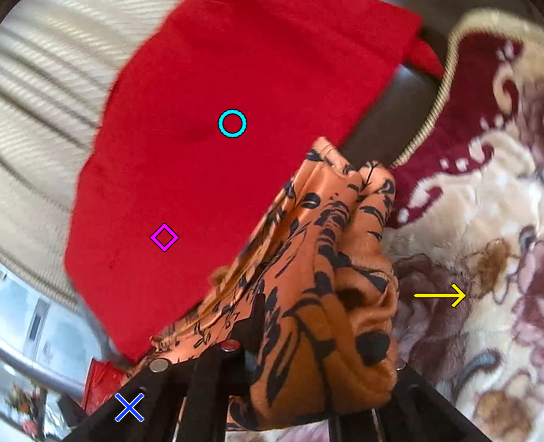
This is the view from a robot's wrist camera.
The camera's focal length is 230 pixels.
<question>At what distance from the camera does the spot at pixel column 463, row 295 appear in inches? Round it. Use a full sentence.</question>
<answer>The camera is separated from the spot at pixel column 463, row 295 by 5 inches.</answer>
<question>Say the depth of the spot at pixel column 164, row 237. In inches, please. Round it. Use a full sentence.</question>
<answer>The distance from the camera to the spot at pixel column 164, row 237 comes out to 18 inches.</answer>
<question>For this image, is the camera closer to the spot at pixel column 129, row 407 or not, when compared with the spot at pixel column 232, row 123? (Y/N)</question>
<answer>Y</answer>
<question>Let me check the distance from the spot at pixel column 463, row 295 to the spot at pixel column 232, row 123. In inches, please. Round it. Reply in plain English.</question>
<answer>Straight-line distance, the spot at pixel column 463, row 295 to the spot at pixel column 232, row 123: 15 inches.</answer>
